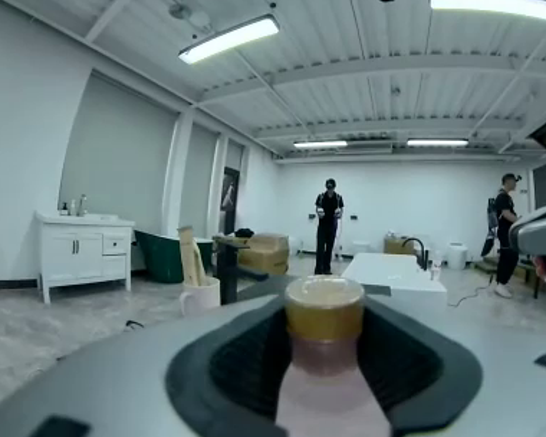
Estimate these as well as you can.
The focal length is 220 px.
camera depth of point column 272, row 72 = 8.0 ft
nearest to cam (point column 221, row 161|point column 267, row 243) = point column 267, row 243
distance from camera to point column 344, row 26 = 4.9 ft
point column 145, row 38 z-depth = 6.1 ft
